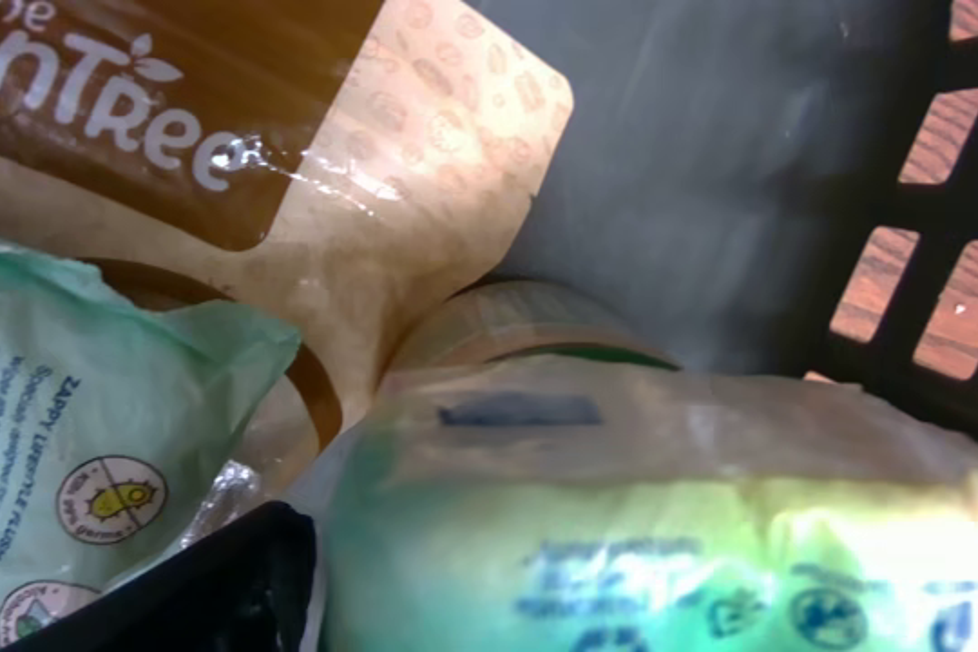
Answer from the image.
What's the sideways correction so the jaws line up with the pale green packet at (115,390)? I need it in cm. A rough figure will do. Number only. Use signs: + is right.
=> -6
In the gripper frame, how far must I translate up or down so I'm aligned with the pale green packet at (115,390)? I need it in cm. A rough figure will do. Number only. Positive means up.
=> 3
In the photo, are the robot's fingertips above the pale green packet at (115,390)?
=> no
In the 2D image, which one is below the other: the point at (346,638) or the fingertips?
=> the point at (346,638)
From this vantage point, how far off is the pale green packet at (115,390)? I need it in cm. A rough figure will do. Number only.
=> 8
